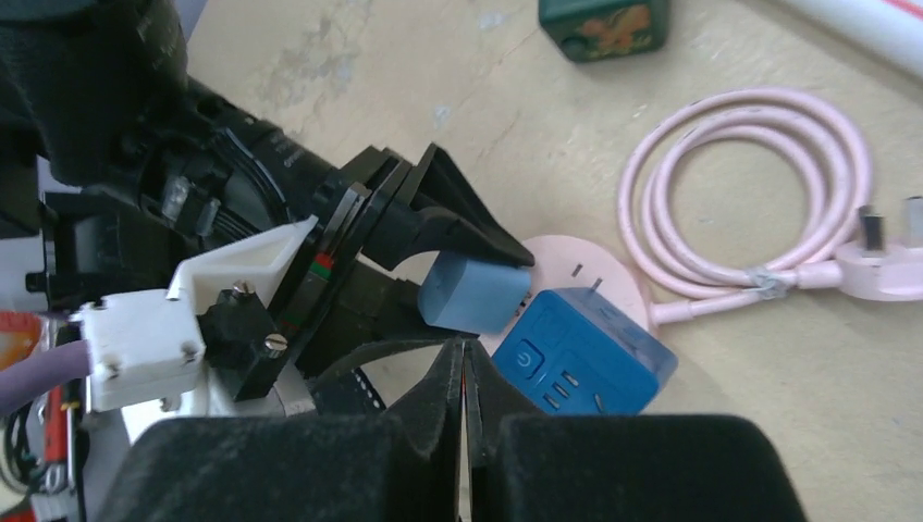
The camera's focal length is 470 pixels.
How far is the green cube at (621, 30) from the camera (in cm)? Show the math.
True size: about 6.3 cm
Edges: (545, 30), (667, 30)
Apparent size = 667 - 545 = 122 px
Depth = focal length * true size / apparent size = 470 * 6.3 / 122 = 24.3 cm
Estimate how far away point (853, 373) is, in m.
0.21
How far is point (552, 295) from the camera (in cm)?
19.2
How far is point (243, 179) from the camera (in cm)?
17.3
